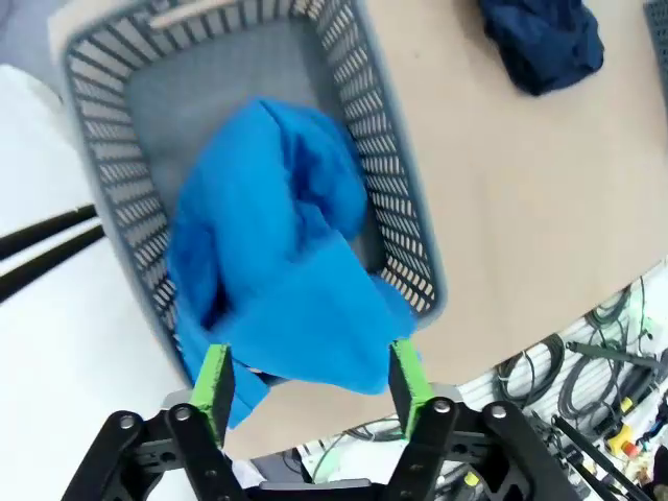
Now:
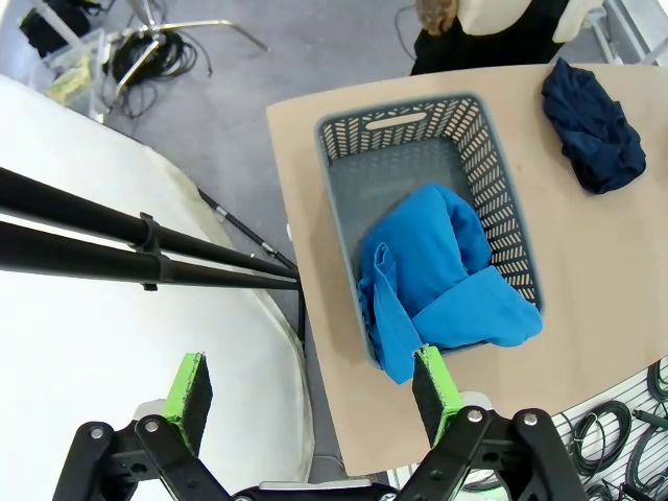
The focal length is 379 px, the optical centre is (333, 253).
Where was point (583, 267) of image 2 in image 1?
[511, 195]
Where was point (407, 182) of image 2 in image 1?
[238, 91]
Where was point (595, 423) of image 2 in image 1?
[523, 357]
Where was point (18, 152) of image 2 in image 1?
out of view
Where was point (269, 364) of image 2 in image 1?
hidden
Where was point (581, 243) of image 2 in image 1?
[510, 163]
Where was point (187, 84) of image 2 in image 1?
out of view
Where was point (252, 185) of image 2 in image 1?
hidden
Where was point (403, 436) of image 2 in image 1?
[279, 419]
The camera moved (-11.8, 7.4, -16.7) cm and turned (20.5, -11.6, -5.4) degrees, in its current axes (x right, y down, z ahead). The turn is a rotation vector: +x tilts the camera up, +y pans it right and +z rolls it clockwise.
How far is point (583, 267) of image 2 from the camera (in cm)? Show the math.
In image 1: (511, 195)
Lens distortion: too large to triangulate
Depth by eye ≈ 53.1 cm
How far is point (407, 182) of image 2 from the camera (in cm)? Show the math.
In image 1: (238, 91)
Lens distortion: too large to triangulate
Depth by eye ≈ 54.7 cm
